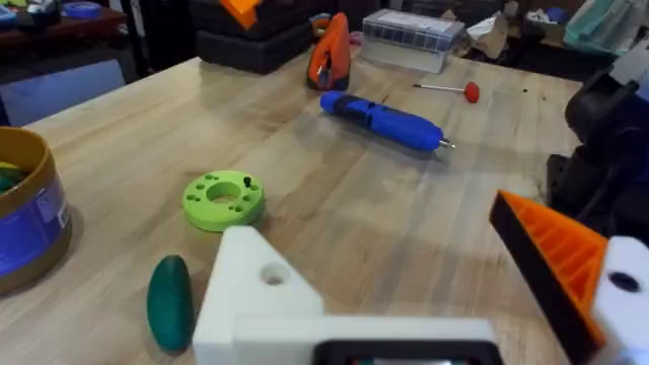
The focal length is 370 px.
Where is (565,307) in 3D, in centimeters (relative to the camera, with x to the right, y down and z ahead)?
(11.2, 5.6, 16.9)

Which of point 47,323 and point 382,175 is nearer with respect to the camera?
point 47,323

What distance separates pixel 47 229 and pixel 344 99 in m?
0.422

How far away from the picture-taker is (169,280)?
30.4cm

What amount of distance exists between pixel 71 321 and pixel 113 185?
187 millimetres

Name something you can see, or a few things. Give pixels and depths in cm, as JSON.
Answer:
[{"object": "bare white holder", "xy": [259, 295], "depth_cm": 12.8}]

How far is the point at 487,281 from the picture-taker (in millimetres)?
361

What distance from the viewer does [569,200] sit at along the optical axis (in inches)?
17.43

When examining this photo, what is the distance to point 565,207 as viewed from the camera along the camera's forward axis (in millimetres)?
440

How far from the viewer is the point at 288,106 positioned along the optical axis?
2.081 ft

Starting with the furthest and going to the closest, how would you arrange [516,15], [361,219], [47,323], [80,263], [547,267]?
[516,15]
[361,219]
[80,263]
[47,323]
[547,267]

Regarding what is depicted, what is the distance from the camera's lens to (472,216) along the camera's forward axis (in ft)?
1.435

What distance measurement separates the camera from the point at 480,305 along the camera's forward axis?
338mm

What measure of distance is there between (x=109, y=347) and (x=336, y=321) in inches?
10.38

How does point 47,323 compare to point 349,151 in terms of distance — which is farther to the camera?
point 349,151

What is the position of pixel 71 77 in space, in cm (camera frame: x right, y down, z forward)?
(-91.3, -39.7, 134.7)

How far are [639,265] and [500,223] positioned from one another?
0.180 ft

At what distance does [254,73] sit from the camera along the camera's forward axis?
0.745 metres
